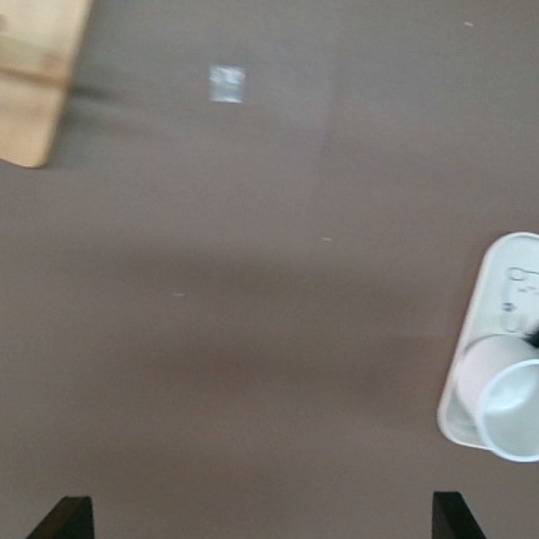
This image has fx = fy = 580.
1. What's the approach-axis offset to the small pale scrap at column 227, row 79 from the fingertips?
Approx. 0.349 metres.
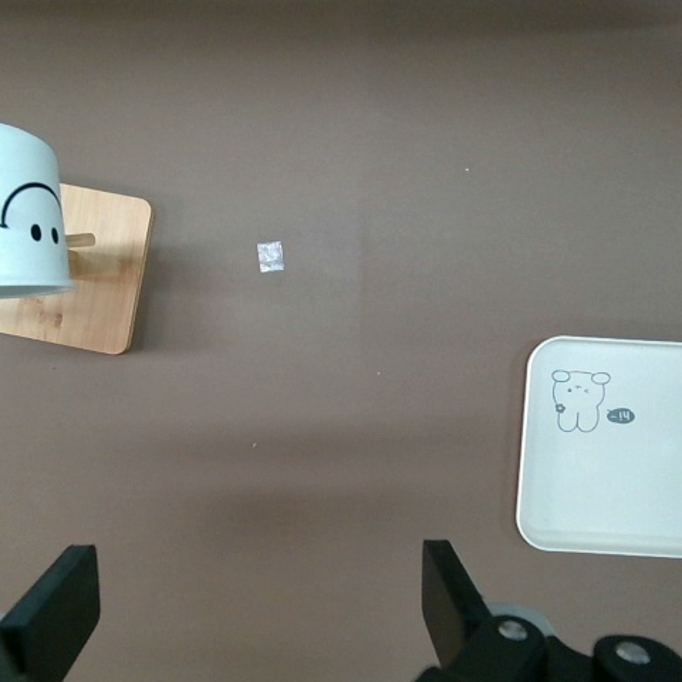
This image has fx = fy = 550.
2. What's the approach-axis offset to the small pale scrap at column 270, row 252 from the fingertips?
Approx. 0.406 metres.
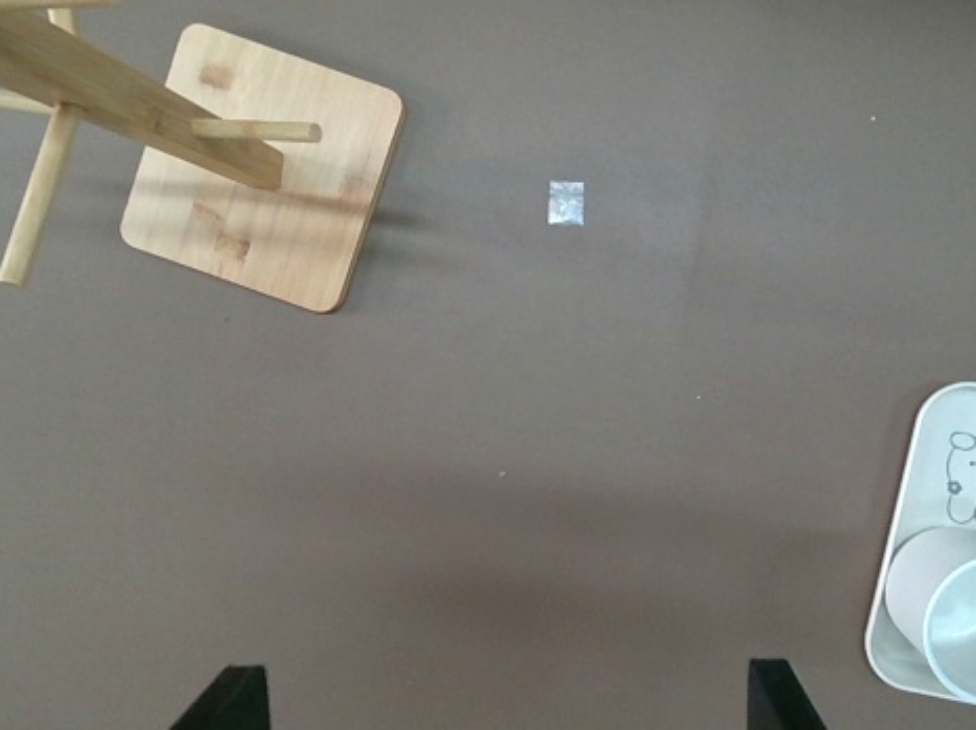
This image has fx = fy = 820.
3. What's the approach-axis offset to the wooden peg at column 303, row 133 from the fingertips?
Approx. 0.271 metres.
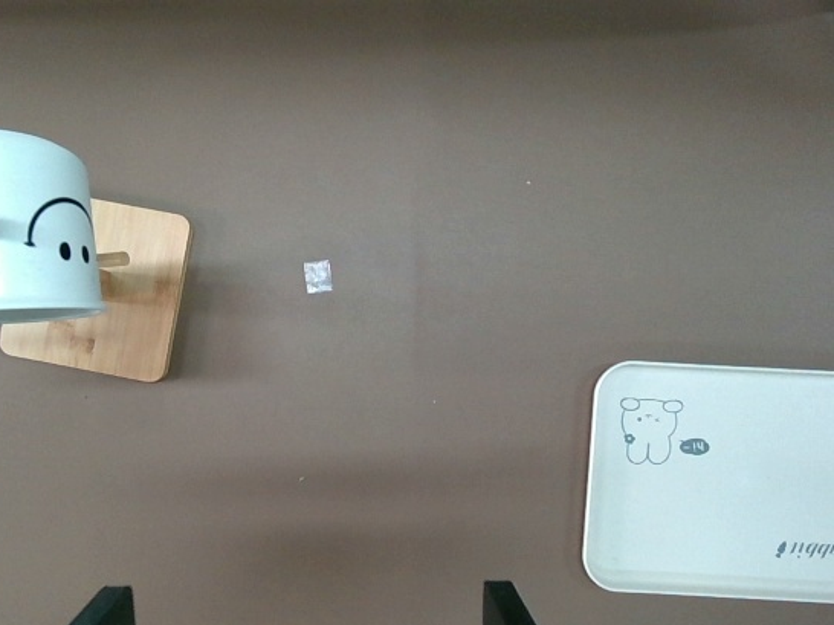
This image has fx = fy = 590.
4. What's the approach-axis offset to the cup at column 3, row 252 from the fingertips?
Approx. 0.124 metres.
